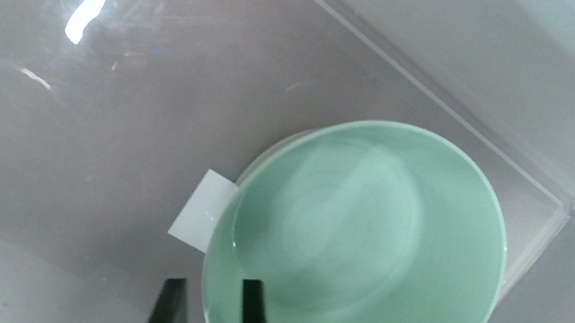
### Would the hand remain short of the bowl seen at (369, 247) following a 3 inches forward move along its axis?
No.

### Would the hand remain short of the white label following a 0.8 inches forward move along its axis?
Yes.

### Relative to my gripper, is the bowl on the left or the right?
For the bowl, it's right.

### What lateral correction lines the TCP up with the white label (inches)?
Probably 0.3 inches to the left.

